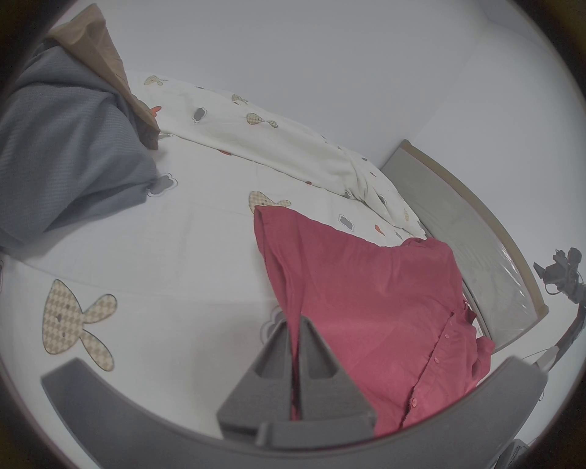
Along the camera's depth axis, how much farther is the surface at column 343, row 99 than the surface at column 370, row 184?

around 225 mm

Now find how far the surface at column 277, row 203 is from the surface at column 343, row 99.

around 865 mm

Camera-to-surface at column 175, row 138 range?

around 250 mm

